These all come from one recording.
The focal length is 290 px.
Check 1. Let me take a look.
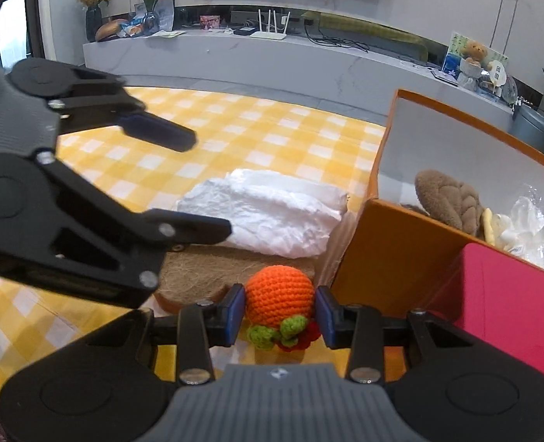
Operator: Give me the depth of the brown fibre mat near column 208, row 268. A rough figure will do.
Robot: 19 cm from the camera.
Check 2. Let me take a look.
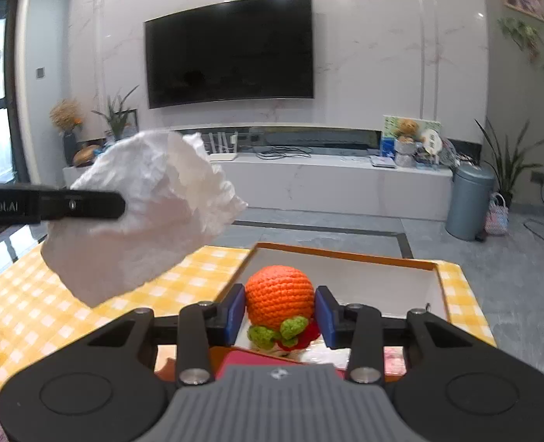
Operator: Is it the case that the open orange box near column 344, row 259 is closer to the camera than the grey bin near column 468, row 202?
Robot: Yes
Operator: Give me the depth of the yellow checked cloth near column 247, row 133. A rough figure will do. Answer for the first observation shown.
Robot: Depth: 38 cm.
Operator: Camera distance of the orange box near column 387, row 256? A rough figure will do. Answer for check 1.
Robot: I'd estimate 15 cm.
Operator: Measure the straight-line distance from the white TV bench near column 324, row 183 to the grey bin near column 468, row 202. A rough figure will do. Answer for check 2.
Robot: About 85 cm.
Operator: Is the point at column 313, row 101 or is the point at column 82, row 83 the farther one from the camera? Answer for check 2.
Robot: The point at column 82, row 83, I'd say.
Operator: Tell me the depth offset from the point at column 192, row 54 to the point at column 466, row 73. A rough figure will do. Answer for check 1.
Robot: -38 cm.
